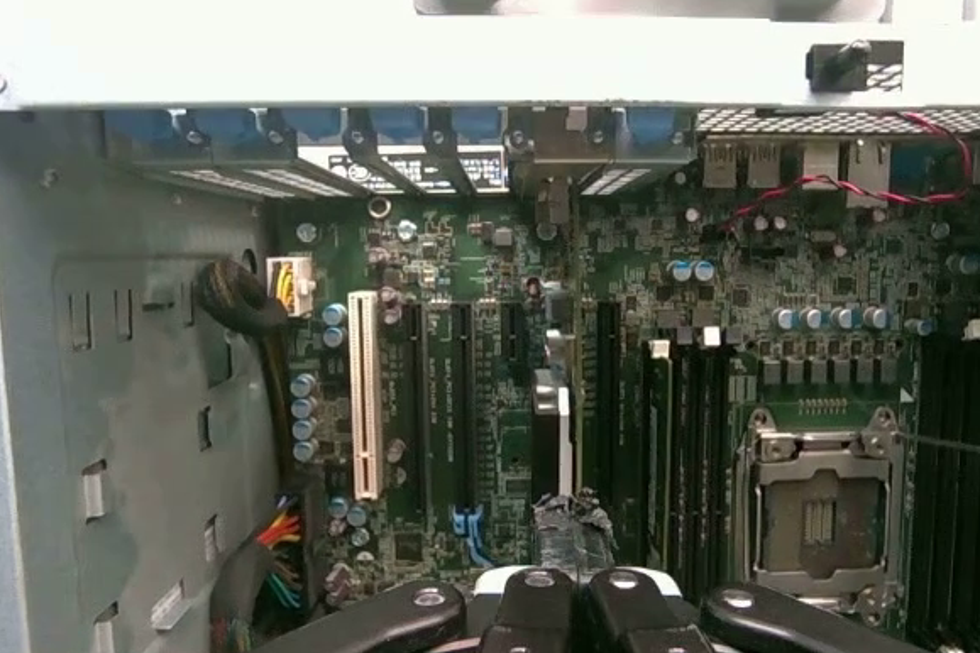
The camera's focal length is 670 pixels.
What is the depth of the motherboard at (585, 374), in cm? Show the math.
True span ≈ 27.5 cm
Opposite edges: (289, 360), (922, 391)
Span in the image = sqrt((922 - 289)^2 + (391 - 360)^2) = 634 px
Distance from the camera = focal length * true span / span in the image = 670 * 27.5 / 634 = 29.1 cm
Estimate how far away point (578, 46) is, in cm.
12.8
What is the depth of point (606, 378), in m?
0.28
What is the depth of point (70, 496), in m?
0.16
